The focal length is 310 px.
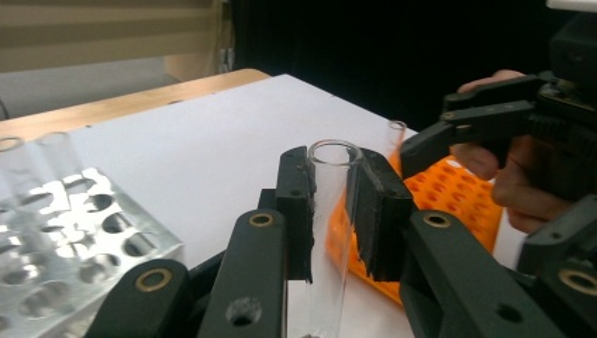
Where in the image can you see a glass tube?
(331,233)

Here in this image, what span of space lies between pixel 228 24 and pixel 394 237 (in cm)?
194.6

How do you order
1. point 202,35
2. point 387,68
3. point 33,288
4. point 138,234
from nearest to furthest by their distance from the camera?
point 33,288 → point 138,234 → point 387,68 → point 202,35

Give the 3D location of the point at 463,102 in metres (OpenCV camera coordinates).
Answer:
(0.112, -0.045, 0.204)

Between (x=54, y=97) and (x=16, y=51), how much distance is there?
614 millimetres

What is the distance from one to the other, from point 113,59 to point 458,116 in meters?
1.730

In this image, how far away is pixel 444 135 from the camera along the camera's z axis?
183 millimetres

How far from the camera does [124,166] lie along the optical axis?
0.340m

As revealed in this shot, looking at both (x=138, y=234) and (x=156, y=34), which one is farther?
(x=156, y=34)

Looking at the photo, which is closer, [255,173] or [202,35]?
[255,173]

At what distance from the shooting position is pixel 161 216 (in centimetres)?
29.2

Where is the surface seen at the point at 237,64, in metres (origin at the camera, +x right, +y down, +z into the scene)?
(-0.303, -0.524, 1.519)

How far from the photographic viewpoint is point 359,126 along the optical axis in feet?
1.703

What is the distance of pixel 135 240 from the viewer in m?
0.178

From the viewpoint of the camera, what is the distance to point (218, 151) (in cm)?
39.4

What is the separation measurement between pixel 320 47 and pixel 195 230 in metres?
1.223

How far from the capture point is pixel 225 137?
42.3 centimetres

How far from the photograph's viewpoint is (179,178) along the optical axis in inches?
13.38
